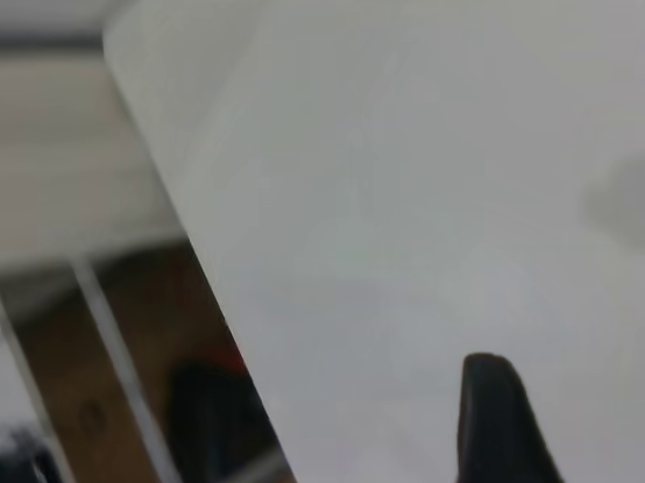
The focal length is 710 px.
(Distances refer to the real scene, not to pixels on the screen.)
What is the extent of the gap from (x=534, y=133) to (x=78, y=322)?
1489mm

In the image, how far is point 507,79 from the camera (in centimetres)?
43.4

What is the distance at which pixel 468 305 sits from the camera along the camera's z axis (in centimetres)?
47.5

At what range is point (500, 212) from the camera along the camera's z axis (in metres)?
0.452

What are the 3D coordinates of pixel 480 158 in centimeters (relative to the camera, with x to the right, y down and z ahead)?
(10.0, -5.3, 45.2)

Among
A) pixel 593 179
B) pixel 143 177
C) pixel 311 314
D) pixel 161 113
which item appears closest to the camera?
pixel 593 179

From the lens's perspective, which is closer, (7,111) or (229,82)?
(229,82)

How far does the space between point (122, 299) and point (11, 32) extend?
1.211m

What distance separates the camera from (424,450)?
1.688ft

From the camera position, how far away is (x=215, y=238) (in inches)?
22.76

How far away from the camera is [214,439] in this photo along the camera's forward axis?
5.235 ft

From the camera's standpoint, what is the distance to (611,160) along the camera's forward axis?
41.1cm

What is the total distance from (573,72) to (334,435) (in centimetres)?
31.7

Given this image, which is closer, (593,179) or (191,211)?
(593,179)

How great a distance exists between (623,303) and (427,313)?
127 mm

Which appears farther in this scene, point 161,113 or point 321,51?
point 161,113

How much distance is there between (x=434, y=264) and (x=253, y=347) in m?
0.178

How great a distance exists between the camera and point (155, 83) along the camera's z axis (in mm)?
584

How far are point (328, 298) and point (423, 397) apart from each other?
99 millimetres

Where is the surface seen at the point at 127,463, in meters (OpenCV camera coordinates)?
(-0.452, 0.517, 1.685)

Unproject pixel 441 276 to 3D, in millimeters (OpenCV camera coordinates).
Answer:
(81, 24, 481)

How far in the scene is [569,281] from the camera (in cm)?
43.7

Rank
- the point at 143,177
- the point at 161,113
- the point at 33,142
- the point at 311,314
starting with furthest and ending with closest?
1. the point at 143,177
2. the point at 33,142
3. the point at 161,113
4. the point at 311,314
